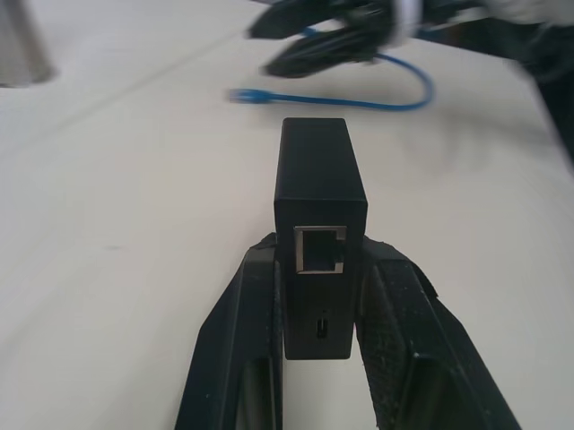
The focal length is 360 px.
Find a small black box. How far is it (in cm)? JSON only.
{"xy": [319, 193], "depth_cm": 7.6}
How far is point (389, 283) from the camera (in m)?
0.07
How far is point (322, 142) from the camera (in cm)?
9.5
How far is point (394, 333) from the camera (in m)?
0.06
